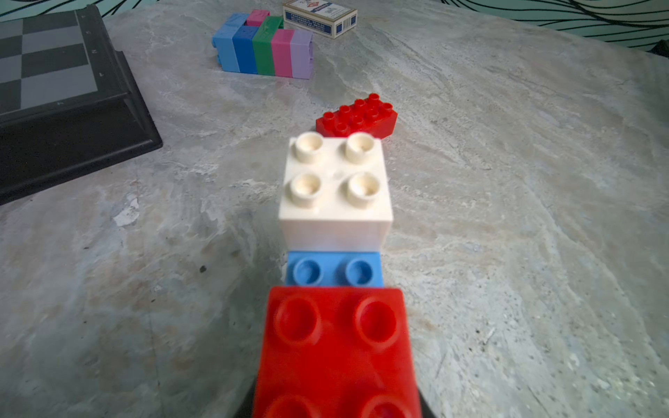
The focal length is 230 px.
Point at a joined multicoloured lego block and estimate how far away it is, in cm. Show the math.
Position in the image: (256, 47)
Edge pixels: (212, 37), (312, 47)
Size in pixels = √((312 − 212)² + (47 − 37)²) = 100 px
Physical size ≈ 10.2 cm
Depth = focal length × physical size ÷ size in pixels = 230 × 10.2 ÷ 100 = 23.5 cm
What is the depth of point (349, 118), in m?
0.192
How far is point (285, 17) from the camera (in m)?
0.342
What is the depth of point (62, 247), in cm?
14.4
